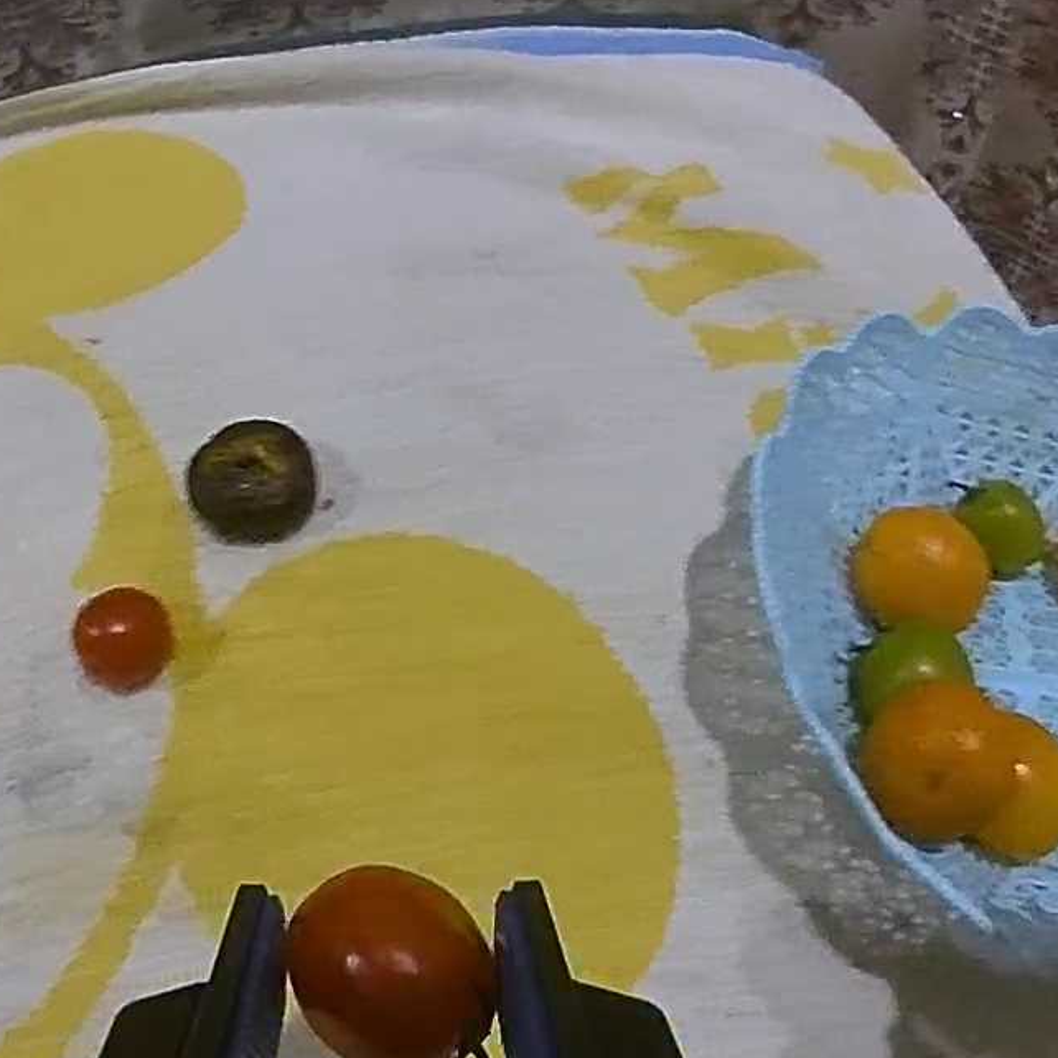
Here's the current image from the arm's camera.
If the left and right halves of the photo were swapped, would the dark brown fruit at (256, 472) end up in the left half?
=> No.
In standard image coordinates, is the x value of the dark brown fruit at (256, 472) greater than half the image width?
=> No.
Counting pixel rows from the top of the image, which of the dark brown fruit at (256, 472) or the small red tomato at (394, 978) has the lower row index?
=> The dark brown fruit.
